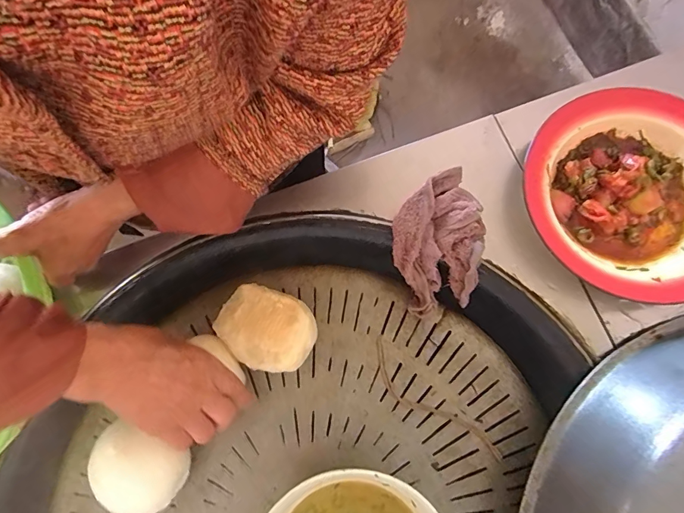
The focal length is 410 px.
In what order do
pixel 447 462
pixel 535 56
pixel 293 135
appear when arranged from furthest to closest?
pixel 535 56 → pixel 447 462 → pixel 293 135

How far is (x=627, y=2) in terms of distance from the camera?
1091 mm

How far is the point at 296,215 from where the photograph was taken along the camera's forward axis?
0.464 m

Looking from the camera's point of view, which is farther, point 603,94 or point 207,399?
point 603,94

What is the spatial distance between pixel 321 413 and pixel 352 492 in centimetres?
8.5

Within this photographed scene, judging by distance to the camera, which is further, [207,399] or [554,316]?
[554,316]

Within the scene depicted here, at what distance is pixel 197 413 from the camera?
13.82 inches

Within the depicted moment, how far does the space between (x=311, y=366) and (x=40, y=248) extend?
270 mm

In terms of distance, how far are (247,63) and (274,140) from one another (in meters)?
0.066

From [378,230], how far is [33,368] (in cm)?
32.2

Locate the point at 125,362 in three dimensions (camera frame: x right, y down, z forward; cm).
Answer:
(-16.6, 8.1, 31.8)

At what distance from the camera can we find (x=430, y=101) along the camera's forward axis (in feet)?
4.176

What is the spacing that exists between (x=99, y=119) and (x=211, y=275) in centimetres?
27.3

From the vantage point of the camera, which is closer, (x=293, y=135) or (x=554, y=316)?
(x=293, y=135)

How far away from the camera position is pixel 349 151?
127.2 centimetres

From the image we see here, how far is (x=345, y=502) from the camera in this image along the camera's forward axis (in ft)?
1.201

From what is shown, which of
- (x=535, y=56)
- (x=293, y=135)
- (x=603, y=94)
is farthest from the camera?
(x=535, y=56)

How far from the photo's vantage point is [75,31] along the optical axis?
0.161 m

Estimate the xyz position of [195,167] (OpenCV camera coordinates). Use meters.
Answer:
(-0.117, -0.071, 0.328)

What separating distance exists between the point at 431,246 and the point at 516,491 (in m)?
0.268

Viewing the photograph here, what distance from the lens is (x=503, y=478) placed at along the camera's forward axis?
1.401 feet

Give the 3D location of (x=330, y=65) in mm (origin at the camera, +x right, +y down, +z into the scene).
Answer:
(-8, -131, 284)

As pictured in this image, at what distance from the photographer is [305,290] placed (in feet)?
1.538
